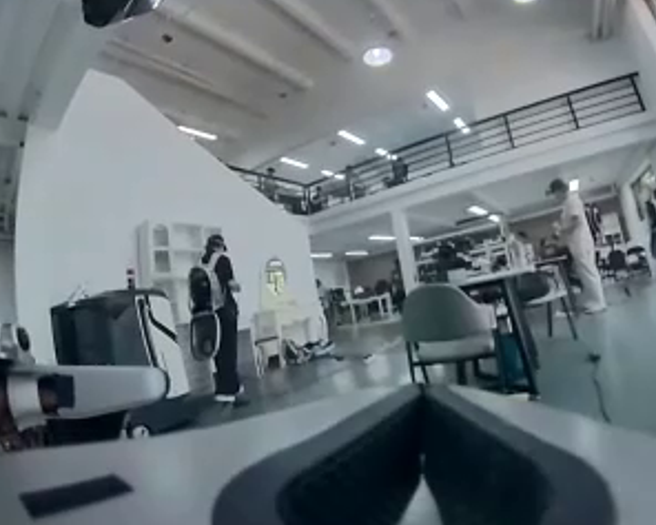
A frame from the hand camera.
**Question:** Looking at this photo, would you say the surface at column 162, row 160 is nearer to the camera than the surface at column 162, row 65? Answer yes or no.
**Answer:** yes

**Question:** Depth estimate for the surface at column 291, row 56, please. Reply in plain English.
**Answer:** About 7.03 m from the camera.

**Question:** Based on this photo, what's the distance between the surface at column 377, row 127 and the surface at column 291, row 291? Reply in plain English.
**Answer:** About 5.15 m, straight-line.

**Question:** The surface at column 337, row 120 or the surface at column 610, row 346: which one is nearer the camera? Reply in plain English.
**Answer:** That's the surface at column 610, row 346.

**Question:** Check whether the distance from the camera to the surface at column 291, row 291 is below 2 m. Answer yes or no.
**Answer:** no

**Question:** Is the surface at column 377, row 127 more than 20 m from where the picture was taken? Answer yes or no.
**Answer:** no

